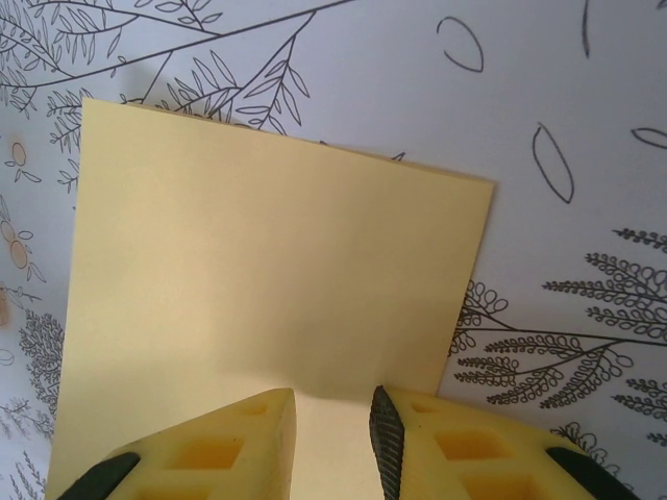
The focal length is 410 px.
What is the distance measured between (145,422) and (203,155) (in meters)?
0.088

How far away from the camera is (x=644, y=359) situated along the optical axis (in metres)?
0.065

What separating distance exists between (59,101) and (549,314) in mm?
143

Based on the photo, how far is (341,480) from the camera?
10.3 centimetres

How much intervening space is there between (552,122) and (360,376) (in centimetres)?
6.3

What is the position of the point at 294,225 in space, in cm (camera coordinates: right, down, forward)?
(-0.9, -0.5, 8.9)

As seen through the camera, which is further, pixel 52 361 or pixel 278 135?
pixel 52 361

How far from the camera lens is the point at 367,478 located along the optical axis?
0.099 meters

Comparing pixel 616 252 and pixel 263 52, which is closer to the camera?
pixel 616 252

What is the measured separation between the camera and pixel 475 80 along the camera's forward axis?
6.7 centimetres

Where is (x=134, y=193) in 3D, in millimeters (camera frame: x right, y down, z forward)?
(-53, -15, 105)

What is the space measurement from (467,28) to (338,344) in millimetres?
66

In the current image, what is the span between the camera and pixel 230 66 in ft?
0.293

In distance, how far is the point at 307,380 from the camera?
9.9 centimetres

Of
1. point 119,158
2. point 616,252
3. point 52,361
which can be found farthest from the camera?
point 52,361

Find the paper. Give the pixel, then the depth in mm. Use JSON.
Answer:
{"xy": [272, 261], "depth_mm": 93}

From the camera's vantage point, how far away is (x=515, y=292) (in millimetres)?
72

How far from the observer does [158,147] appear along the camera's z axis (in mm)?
99
